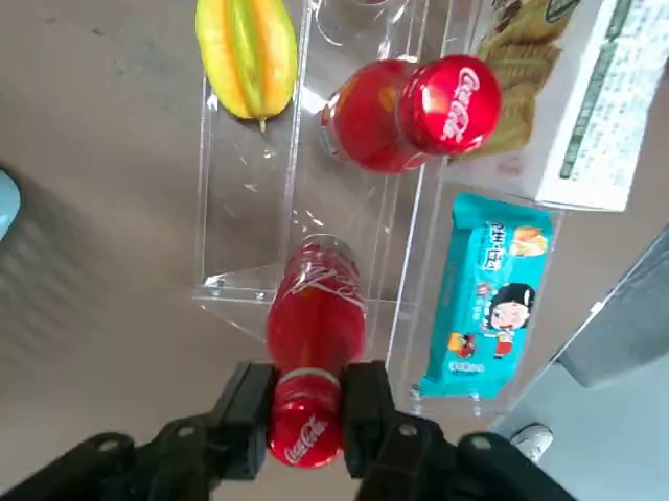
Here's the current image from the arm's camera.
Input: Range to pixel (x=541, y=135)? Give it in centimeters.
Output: 14.2cm
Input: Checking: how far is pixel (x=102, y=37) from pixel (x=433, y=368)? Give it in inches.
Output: 13.9in
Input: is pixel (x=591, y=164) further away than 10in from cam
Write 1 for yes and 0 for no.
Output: 0
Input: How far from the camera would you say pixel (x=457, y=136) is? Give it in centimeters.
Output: 11.7cm
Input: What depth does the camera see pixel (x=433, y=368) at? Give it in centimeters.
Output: 23.7cm
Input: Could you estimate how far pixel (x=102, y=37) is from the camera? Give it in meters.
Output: 0.321m
